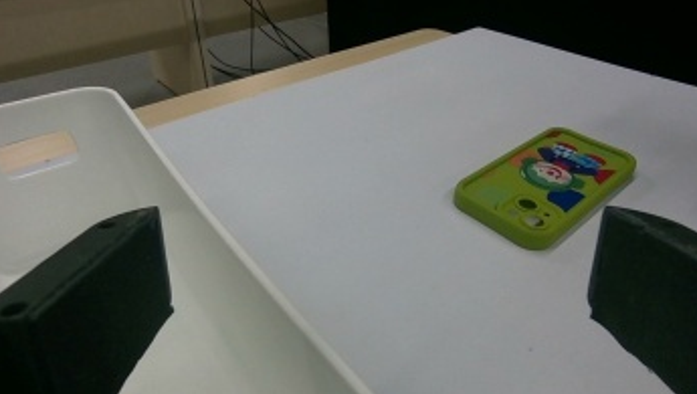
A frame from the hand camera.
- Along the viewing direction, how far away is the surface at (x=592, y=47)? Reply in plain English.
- Around 1.075 meters.
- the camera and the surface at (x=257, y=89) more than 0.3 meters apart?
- Yes
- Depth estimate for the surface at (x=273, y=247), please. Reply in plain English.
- The depth is 0.291 meters.
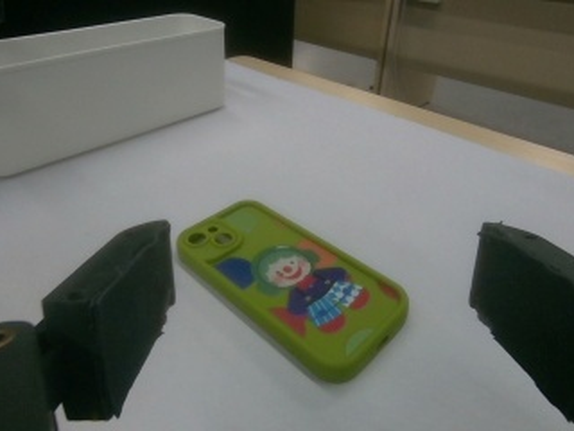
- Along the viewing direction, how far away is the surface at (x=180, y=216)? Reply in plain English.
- Around 0.315 meters.
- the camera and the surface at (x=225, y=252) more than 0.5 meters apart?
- No
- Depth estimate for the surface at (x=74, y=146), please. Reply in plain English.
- The depth is 0.379 meters.
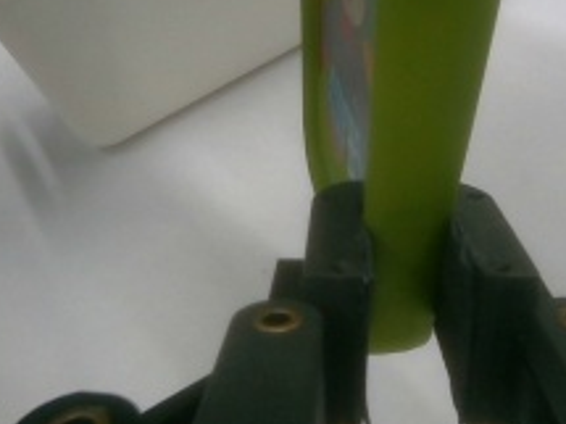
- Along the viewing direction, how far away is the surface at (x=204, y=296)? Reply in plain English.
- Around 0.231 meters.
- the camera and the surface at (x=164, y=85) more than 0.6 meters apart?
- No
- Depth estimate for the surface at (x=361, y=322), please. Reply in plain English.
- The depth is 0.076 meters.
